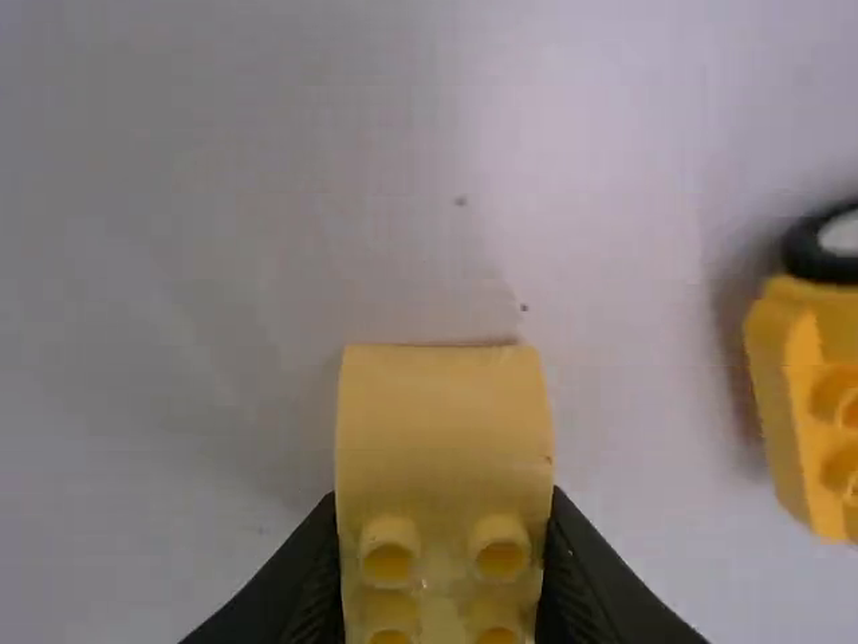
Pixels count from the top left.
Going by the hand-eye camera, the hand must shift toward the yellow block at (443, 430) up.
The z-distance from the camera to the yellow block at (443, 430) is 7 cm.
